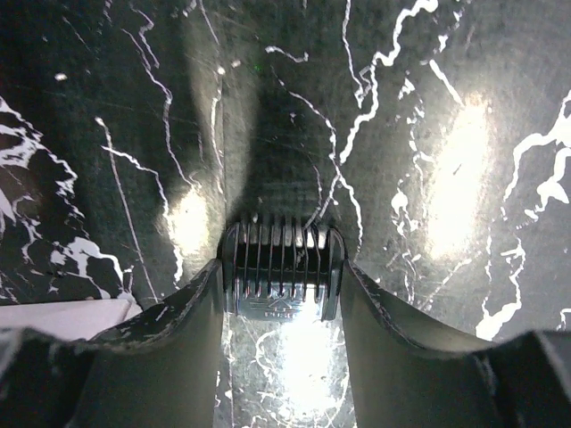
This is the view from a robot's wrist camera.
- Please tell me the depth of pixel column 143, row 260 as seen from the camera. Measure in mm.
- 152 mm
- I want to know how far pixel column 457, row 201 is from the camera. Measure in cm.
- 13.4 cm
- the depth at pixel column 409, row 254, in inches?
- 5.8 in
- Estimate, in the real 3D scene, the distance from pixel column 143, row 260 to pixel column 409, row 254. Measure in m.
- 0.115 m
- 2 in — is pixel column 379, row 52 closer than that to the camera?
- No
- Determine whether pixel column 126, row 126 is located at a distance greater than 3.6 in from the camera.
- Yes
